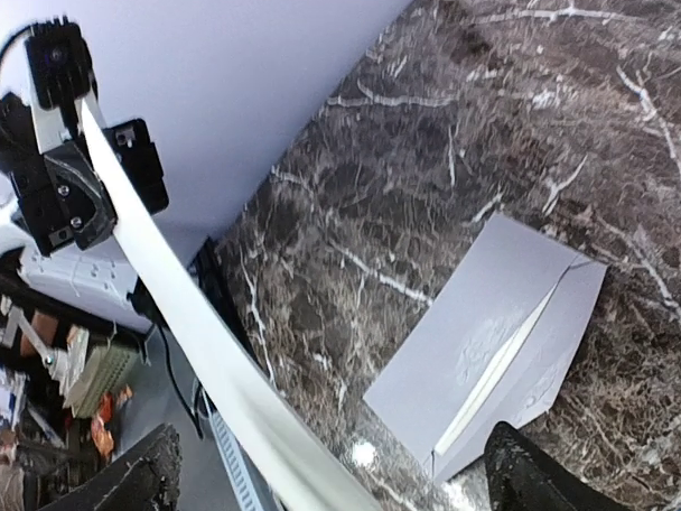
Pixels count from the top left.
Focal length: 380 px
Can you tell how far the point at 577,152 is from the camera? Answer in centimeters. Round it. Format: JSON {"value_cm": 30}
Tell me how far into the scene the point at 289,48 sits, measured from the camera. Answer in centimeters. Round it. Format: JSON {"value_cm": 62}
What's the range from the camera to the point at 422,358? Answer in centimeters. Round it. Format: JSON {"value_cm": 33}
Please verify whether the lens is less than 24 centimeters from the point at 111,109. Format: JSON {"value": false}
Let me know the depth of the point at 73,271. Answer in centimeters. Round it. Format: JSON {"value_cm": 45}
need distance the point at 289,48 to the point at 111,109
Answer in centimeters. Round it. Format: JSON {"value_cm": 33}
